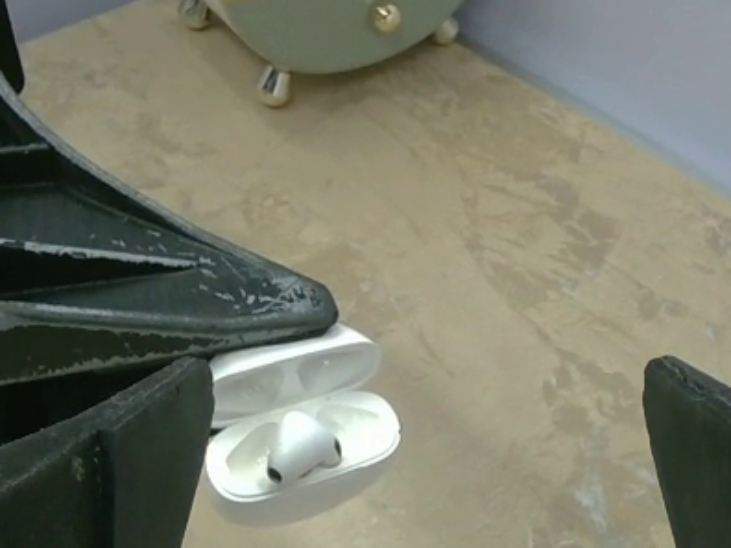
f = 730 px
Prompt: What's the camera-distance offset of the surface at column 659, row 240 beyond the surface at column 126, row 257? Give it in inches.
Response: 11

Prompt: Is the surface at column 451, row 144 in excess of 10 inches from the lens?
Response: Yes

Prompt: Please tell me the depth of the surface at column 671, row 537 as seen from the camera. Give it in inches.
Response: 13

Prompt: Camera distance of the surface at column 429, row 272? Give it in inches.
Response: 17

Prompt: Tell me the distance from the camera to the surface at column 656, row 32. Give it in inches.
Response: 19

Prompt: Can you measure the surface at column 479, row 250 to the surface at column 656, row 32? Give it in inches.
Response: 8

Prompt: Report the depth value at the surface at column 479, row 250. Give it in inches.
Response: 17

